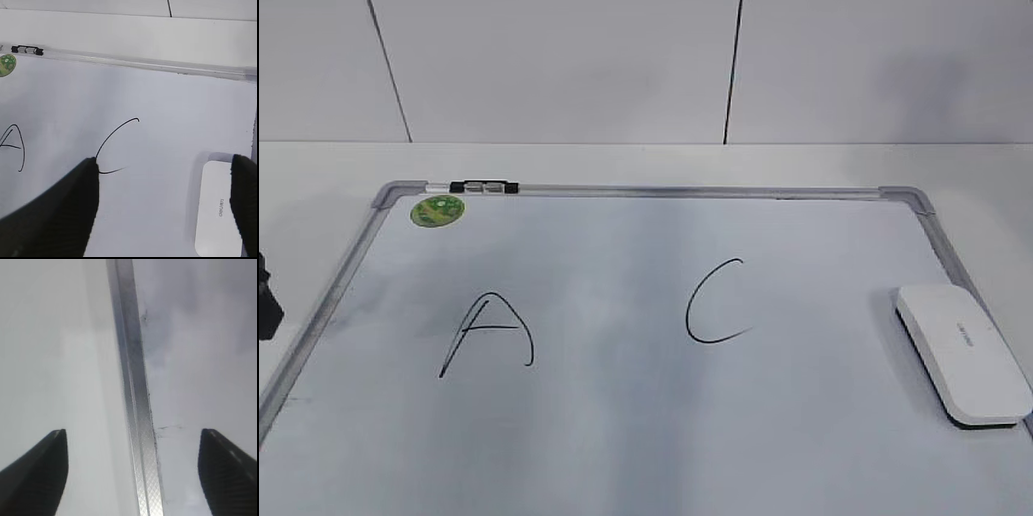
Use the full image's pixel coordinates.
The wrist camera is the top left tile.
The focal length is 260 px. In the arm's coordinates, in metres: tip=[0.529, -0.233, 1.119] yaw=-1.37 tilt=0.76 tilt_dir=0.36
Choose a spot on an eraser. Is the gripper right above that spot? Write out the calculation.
Eraser: at (218, 215)
Where the gripper would land: (188, 195)
Error right in the image ≈ 0.042 m
Error up in the image ≈ -0.028 m
Image right, in the arm's axes = (cos(yaw), sin(yaw)) = (cos(-1.37), sin(-1.37)) = (0.199, -0.980)
Image up, in the arm's axes = (-sin(yaw), cos(yaw)) = (0.980, 0.199)
Move = error right × image right + error up × image up = 0.042 × (0.199, -0.980) + (-0.028) × (0.980, 0.199) = (-0.019, -0.047) m
Goal = tip + move = (0.529, -0.233) + (-0.019, -0.047) = (0.510, -0.280) m
Distance to move = √((-0.019)² + (-0.047)²) = 0.051 m
Lined up (within 0.02 m)? 0.051 ≥ 0.02, so no
